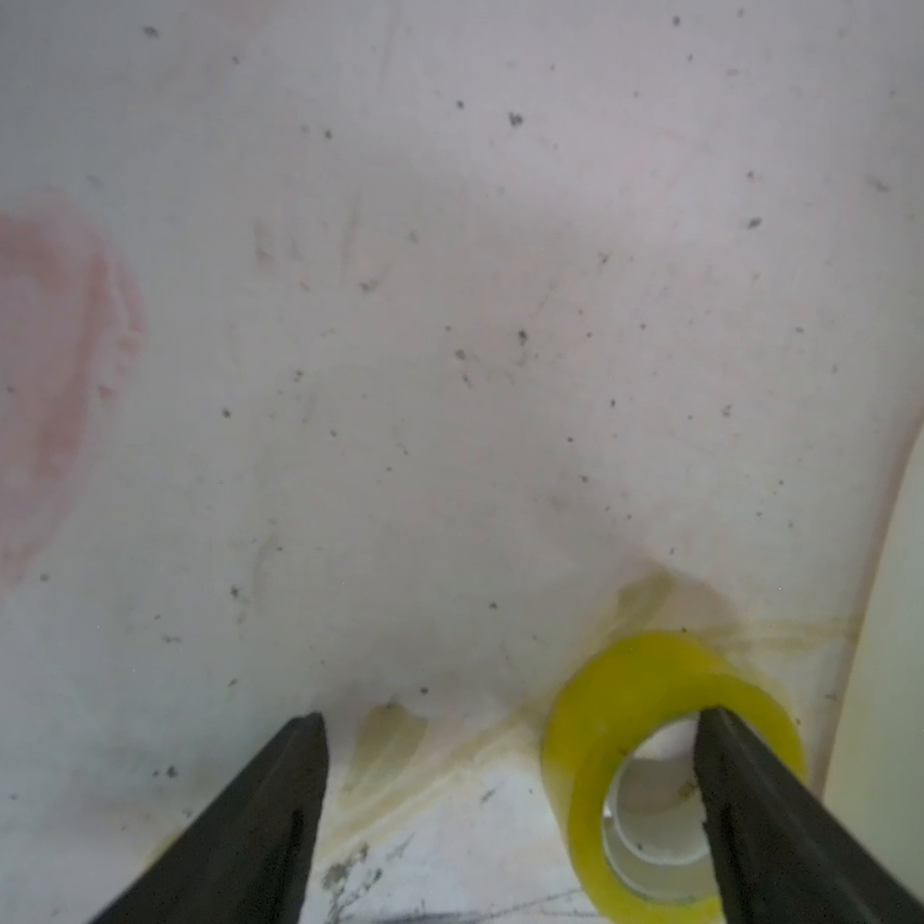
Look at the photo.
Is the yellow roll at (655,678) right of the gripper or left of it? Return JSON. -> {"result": "right"}
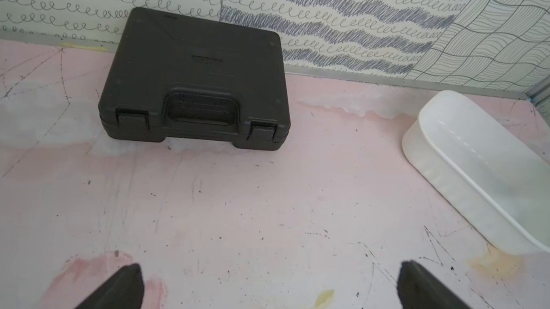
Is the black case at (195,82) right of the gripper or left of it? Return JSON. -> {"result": "left"}
